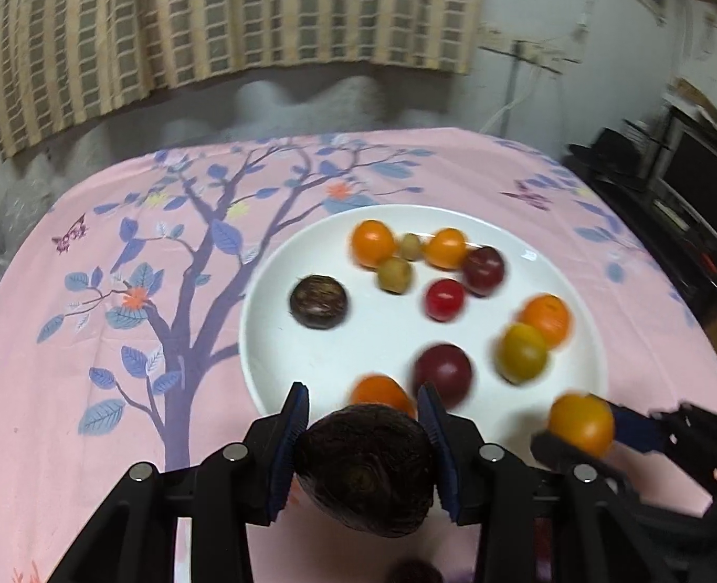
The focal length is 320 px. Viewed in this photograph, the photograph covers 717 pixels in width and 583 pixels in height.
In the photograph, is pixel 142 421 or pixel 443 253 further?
pixel 443 253

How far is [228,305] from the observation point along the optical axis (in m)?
0.24

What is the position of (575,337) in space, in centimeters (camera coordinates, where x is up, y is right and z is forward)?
(-3.3, 16.9, 21.0)

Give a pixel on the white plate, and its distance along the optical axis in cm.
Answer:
(381,324), 23.2 cm

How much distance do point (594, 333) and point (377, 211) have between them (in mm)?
212

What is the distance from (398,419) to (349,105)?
917mm

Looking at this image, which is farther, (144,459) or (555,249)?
(555,249)

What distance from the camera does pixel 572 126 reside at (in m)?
0.89

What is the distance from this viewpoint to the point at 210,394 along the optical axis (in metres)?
0.19

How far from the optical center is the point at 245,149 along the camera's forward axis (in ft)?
1.36

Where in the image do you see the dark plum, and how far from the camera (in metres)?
(443,373), 0.166 metres

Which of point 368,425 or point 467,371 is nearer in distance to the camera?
point 368,425

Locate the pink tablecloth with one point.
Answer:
(77, 465)

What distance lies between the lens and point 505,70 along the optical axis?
76.1 centimetres

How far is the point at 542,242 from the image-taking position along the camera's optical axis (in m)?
0.32

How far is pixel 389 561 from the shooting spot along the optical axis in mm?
126

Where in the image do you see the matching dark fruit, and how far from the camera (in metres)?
[319, 301], 0.216 metres

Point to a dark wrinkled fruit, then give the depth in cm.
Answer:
[366, 476], 7.8 cm

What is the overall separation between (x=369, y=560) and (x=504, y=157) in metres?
0.55

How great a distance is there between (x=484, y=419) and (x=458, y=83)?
0.96 meters

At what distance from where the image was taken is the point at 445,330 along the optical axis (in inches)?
9.09

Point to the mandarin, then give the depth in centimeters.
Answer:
(381, 392), 14.7 centimeters

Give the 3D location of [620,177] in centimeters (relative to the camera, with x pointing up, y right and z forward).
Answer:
(38.3, 83.3, 73.4)
